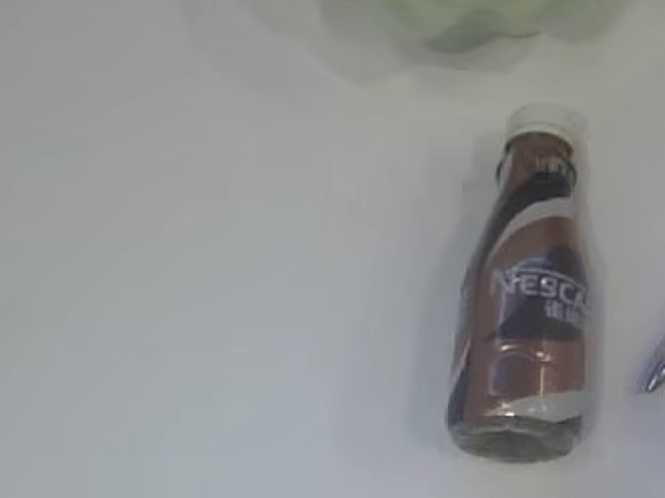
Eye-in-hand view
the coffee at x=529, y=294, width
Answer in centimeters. 5.4 cm.
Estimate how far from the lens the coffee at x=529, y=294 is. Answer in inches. 16.2 in.
